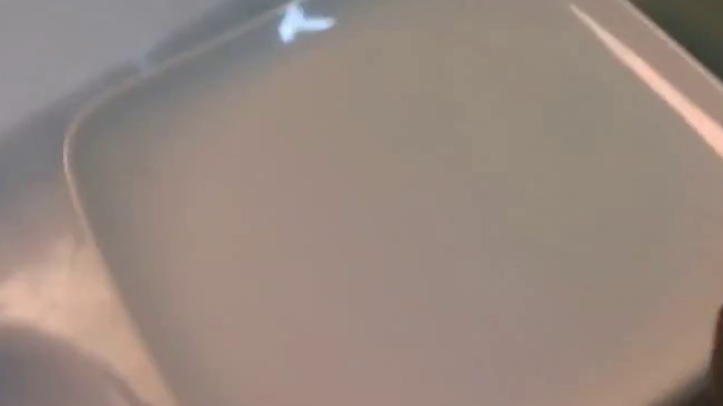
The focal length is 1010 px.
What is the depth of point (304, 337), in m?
0.361
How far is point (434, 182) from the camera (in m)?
0.394
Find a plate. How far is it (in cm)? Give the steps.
Position in the image: (424, 202)
Endpoints: (164, 373), (715, 81)
Size in the image = √((715 - 164)² + (373 - 81)²) = 624 px
True size ≈ 23.0 cm
Depth = focal length × true size / size in the image = 1010 × 23.0 / 624 = 37.2 cm
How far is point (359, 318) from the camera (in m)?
0.363
